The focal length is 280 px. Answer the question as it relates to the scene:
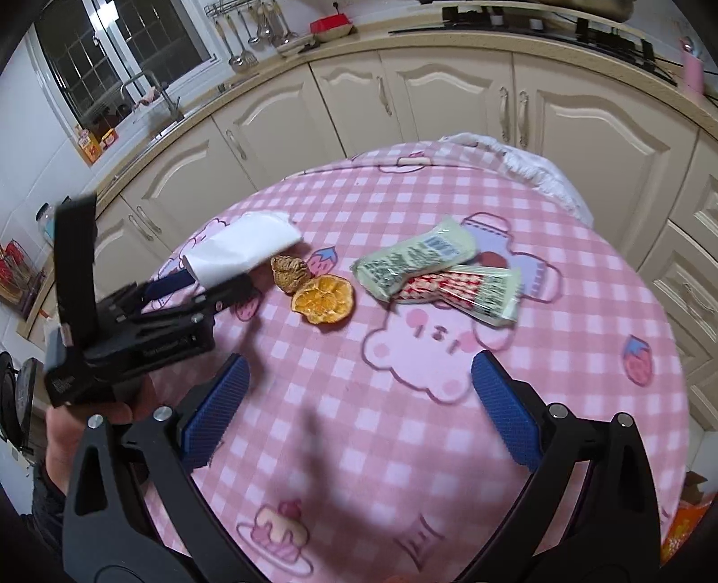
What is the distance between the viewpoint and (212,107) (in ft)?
2.420

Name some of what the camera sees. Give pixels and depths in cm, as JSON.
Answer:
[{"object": "white paper bag", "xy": [244, 251], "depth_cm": 19.9}]

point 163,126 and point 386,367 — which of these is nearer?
point 386,367

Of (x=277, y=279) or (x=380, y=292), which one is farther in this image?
(x=277, y=279)

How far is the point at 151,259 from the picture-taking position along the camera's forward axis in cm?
86.4

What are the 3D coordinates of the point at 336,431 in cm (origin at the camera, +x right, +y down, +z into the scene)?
(-1.3, 8.3, 13.3)

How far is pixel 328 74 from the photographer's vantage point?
825 mm

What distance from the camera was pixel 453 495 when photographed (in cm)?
9.6

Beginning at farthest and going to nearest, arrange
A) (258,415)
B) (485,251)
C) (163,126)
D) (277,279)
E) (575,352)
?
(163,126), (277,279), (485,251), (258,415), (575,352)

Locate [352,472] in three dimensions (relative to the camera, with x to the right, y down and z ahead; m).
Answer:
(-0.004, 0.101, 0.117)

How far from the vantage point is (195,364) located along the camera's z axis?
188 mm

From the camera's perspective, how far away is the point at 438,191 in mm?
217

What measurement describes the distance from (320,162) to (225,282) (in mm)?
1101

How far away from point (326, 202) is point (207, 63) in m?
1.554

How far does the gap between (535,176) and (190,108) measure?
152.9cm

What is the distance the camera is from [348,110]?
920 mm

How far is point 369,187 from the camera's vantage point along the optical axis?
9.70 inches

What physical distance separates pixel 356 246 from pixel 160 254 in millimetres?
1039
